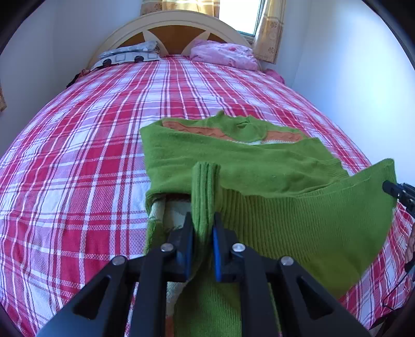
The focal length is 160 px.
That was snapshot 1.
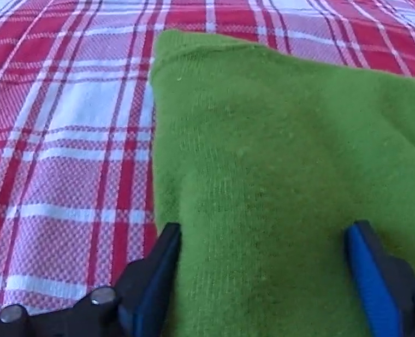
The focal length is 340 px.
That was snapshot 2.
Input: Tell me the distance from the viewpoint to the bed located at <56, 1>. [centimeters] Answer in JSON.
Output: {"value_cm": 27.3}
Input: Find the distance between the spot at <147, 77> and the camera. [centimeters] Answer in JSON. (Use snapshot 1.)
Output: {"value_cm": 53.5}
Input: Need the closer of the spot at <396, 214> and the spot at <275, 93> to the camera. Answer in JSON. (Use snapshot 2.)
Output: {"value": "spot at <396, 214>"}
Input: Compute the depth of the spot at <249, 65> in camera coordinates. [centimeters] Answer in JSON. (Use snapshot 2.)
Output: {"value_cm": 15.2}
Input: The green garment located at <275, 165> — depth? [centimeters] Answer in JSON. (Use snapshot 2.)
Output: {"value_cm": 11.8}
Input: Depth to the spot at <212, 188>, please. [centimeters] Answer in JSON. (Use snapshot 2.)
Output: {"value_cm": 11.3}
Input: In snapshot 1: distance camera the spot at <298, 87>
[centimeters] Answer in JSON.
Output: {"value_cm": 147.9}
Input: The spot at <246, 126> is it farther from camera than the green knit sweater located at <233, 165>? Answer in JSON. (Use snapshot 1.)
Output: {"value": true}
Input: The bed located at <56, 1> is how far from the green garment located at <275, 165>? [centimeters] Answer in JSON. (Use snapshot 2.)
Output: {"value_cm": 28.2}
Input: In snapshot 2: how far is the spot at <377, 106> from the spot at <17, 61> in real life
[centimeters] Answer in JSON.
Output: {"value_cm": 23.7}
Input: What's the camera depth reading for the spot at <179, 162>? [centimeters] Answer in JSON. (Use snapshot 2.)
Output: {"value_cm": 12.9}
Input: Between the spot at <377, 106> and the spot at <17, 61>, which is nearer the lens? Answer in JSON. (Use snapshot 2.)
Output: {"value": "spot at <377, 106>"}
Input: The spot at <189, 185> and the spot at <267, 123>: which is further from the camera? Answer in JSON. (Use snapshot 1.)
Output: {"value": "spot at <267, 123>"}
